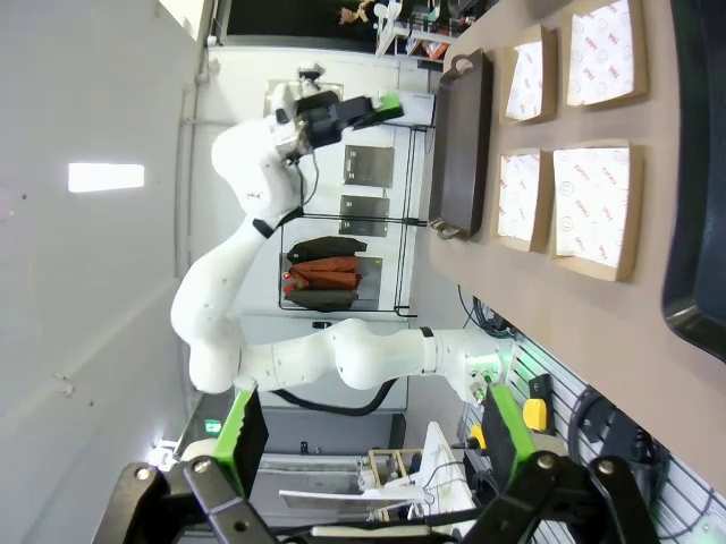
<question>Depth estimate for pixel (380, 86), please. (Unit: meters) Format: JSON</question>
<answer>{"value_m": 4.311}</answer>
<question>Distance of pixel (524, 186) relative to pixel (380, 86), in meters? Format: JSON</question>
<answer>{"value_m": 4.282}</answer>
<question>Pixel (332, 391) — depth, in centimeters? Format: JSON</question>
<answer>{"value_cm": 447.9}</answer>
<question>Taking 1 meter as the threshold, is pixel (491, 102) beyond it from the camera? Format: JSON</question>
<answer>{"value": false}</answer>
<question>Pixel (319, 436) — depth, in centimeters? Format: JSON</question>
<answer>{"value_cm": 461.9}</answer>
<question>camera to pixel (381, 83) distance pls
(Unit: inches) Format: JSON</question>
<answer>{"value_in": 169.6}</answer>
